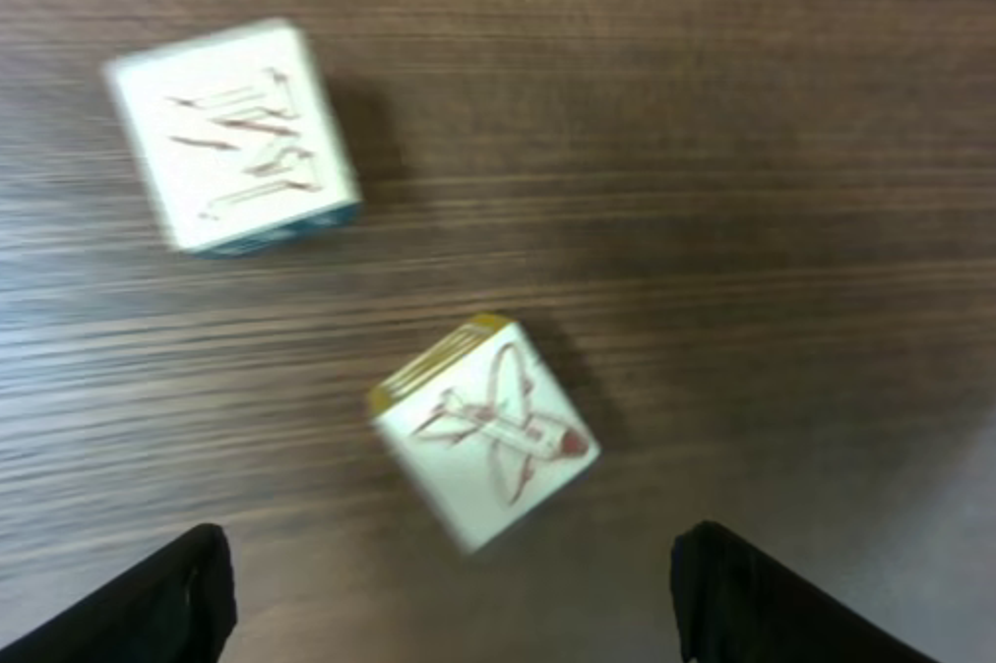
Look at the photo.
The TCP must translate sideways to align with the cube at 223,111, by 38 millimeters left.
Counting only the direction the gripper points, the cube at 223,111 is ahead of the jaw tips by 36 millimeters.
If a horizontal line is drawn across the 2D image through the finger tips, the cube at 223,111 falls above it.
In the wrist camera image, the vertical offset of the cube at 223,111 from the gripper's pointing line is 59 millimeters up.
